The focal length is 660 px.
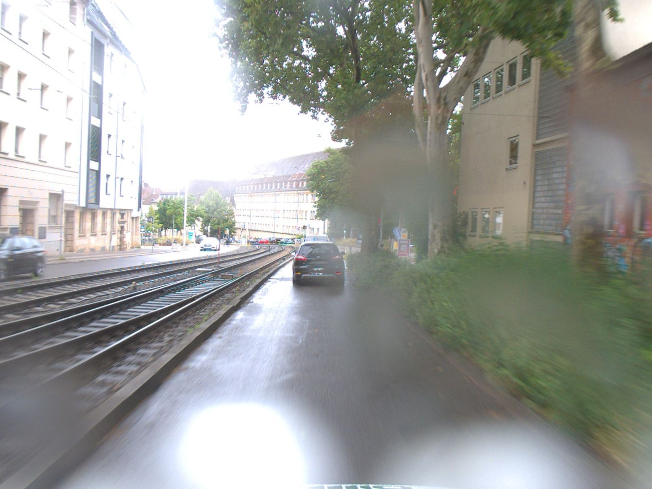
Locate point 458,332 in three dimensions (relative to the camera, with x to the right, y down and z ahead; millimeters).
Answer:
(1615, 1020, 8049)

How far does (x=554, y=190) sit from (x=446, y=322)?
56.1ft

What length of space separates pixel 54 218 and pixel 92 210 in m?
6.34

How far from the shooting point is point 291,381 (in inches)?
285

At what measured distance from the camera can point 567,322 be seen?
585 cm

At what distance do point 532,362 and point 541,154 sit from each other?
20.5m

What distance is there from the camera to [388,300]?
15780mm

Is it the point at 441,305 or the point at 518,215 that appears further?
the point at 518,215

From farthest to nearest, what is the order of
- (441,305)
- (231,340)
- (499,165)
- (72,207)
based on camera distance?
(72,207), (499,165), (231,340), (441,305)

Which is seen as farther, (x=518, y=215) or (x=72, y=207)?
(x=72, y=207)

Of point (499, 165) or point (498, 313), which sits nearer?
point (498, 313)

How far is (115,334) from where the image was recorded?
10.5m

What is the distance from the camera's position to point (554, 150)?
23.7 meters

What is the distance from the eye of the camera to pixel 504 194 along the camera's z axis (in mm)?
27863

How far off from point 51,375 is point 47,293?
35.1ft

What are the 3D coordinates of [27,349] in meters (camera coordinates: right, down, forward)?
(-4.15, 1.40, 9.20)

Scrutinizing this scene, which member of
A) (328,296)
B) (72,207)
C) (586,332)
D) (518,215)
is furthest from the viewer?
(72,207)

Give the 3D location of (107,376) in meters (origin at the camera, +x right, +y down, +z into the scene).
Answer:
(-2.56, 1.47, 7.70)

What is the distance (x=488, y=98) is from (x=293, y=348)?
78.8 ft

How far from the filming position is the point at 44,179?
39.7 m

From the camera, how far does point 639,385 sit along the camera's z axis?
4.86 m

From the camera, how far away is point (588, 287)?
6.41 m

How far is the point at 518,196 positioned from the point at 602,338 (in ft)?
72.3
